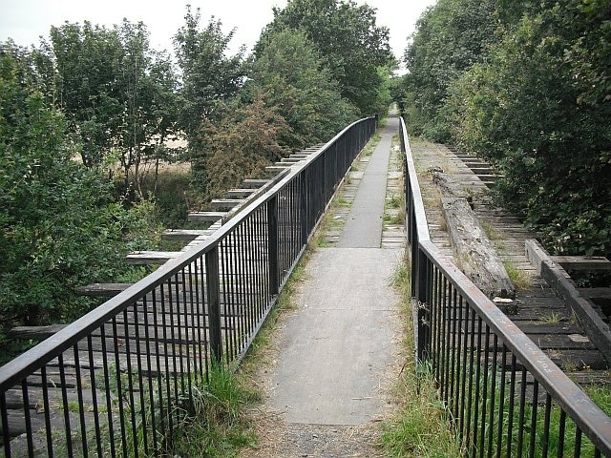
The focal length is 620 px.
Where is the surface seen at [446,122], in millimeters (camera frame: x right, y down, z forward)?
(5998, -4534, 26344)

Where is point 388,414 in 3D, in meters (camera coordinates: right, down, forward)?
(0.49, 1.10, 3.66)

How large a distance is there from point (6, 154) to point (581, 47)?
828 cm

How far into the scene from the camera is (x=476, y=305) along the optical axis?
97.0 inches

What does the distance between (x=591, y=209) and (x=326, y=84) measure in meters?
20.1

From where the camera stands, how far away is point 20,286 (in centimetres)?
952

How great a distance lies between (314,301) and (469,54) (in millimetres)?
25259

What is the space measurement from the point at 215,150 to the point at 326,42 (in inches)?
838

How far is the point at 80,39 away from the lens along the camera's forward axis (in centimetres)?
2508

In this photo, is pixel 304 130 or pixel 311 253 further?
pixel 304 130

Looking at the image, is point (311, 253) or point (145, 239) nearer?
point (311, 253)

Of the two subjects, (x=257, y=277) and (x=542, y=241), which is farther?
(x=542, y=241)

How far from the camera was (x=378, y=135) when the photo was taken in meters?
36.8

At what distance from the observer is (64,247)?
9.97m

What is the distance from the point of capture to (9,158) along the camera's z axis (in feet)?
31.1

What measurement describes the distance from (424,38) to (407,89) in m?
3.75

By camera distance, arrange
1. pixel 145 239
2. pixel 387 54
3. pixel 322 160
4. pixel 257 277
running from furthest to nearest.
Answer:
1. pixel 387 54
2. pixel 145 239
3. pixel 322 160
4. pixel 257 277

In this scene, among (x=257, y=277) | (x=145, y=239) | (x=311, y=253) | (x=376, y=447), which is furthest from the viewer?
(x=145, y=239)

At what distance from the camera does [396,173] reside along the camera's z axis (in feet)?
52.8

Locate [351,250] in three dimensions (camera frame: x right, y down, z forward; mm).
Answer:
(581, 269, 7758)

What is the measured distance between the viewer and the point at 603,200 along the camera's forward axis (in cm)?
827

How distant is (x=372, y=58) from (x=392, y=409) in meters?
40.9

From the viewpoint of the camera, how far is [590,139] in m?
7.89
